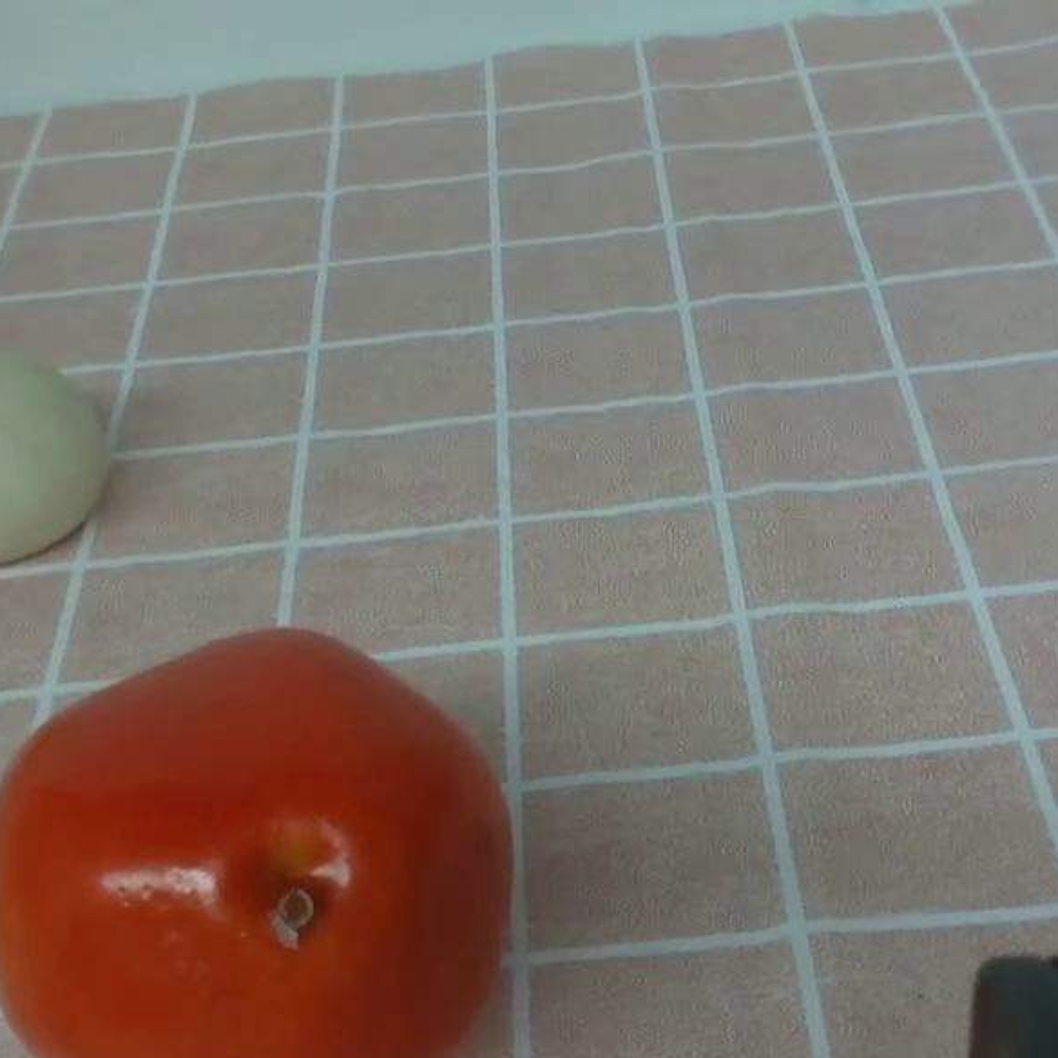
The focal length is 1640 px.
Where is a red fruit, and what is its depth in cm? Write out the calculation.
Location: (243, 886)
Endpoints: (6, 1016), (491, 773)
Apparent span = √((491 - 6)² + (1016 - 773)²) = 542 px
Real span ≈ 7.8 cm
Distance from the camera = focal length · real span / apparent span = 1640 · 7.8 / 542 = 23.6 cm
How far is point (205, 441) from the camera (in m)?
0.407
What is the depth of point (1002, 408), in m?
0.391
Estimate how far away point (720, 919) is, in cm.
29.2
